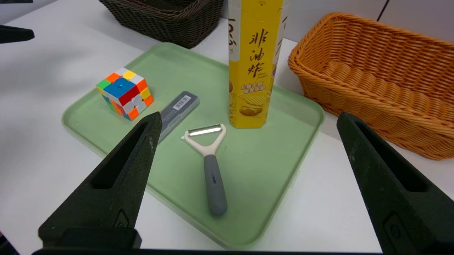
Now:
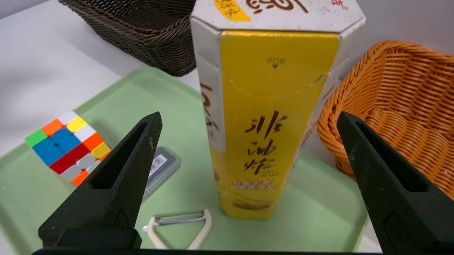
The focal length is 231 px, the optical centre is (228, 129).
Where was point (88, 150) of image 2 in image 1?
[139, 91]
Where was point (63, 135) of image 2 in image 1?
[121, 81]
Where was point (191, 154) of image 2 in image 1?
[206, 96]
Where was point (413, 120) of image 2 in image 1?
[354, 67]
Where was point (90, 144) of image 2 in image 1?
[140, 87]
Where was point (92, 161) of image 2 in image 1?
[139, 101]
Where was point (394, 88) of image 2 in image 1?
[341, 45]
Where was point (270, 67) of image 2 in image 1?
[259, 5]
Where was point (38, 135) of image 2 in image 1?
[104, 82]
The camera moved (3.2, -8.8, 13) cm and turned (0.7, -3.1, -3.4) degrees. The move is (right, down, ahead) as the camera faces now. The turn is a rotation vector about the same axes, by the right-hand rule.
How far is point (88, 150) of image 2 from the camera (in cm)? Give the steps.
Same point in image 1: (139, 91)
Lens distortion: small
Corrected for the turn = (139, 91) rotated by (-0.7, 3.1, 3.4) degrees = (155, 90)
Parallax in x = 155 - 88 = 67 px
Pixels from centre = 155 - 228 = -73 px
Depth = (focal length * move right - pixels from centre * move ahead) / parallax = (231 * 3.2 - (-73) * 13) / 67 = (739.2 - (-949)) / 67 = 1688.2 / 67 = 25.2 cm
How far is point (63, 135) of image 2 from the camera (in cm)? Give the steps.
Same point in image 1: (121, 81)
Lens distortion: small
Corrected for the turn = (121, 81) rotated by (-0.7, 3.1, 3.4) degrees = (139, 79)
Parallax in x = 139 - 63 = 76 px
Pixels from centre = 139 - 228 = -89 px
Depth = (focal length * move right - pixels from centre * move ahead) / parallax = (231 * 3.2 - (-89) * 13) / 76 = (739.2 - (-1157)) / 76 = 1896.2 / 76 = 24.9 cm
